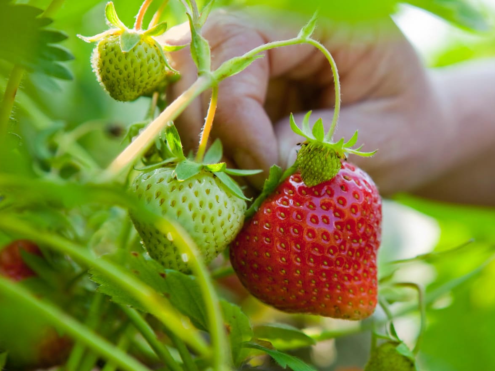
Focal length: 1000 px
So how far away from us is the ripe red strawberry located at x=315, y=246 in this picture?
Answer:
The estimated depth of the ripe red strawberry located at x=315, y=246 from the camera is 10.0 in.
From where this photo was taken, how far away is the small green strawberry located at x=190, y=205?
Answer:
The small green strawberry located at x=190, y=205 has a depth from the camera of 9.2 in.
Need depth of the spot at pixel x=377, y=69 from the camera.
Answer:
From where the picture was taken, the spot at pixel x=377, y=69 is about 14.4 in away.
What is the depth value of the spot at pixel x=314, y=224?
Answer:
Relative to the camera, the spot at pixel x=314, y=224 sits at a depth of 10.0 in.
What is the depth value of the spot at pixel x=234, y=201?
Answer:
The depth of the spot at pixel x=234, y=201 is 9.6 in.
The spot at pixel x=166, y=184 — depth?
Answer:
The spot at pixel x=166, y=184 has a depth from the camera of 9.2 in.
